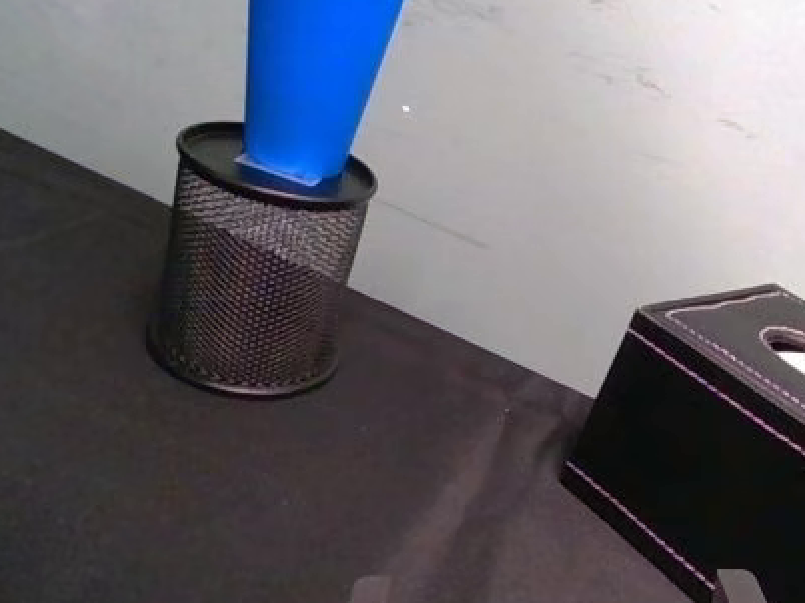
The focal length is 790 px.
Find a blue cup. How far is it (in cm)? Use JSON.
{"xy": [322, 14], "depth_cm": 29.5}
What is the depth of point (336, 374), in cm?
38.5
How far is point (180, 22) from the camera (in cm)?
73.9
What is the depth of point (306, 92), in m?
0.313
